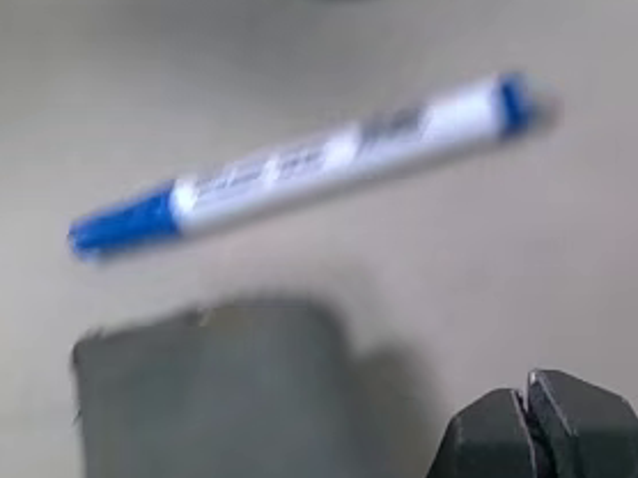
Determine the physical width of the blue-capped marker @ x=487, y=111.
14 mm or so.
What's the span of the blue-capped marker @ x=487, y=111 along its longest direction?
About 125 mm.
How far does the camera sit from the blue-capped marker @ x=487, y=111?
Depth: 223 mm.
